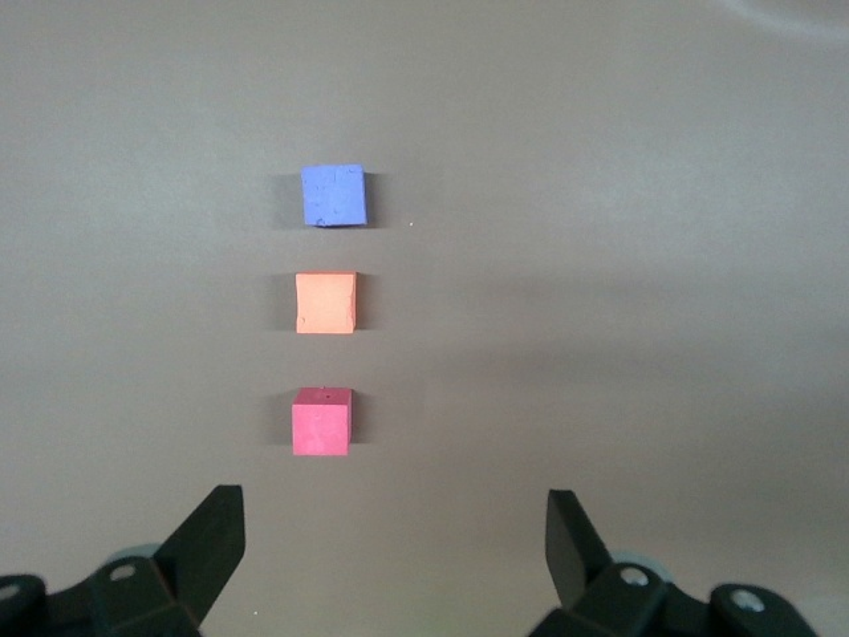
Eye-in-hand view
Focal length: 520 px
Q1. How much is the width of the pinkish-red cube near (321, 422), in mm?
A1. Best guess: 65 mm.

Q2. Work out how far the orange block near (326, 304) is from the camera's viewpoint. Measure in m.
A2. Approximately 0.54 m.

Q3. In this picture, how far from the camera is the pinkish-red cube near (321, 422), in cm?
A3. It's about 56 cm away.

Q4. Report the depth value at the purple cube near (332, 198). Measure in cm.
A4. That's 52 cm.

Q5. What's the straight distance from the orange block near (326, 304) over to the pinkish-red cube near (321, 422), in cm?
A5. About 13 cm.

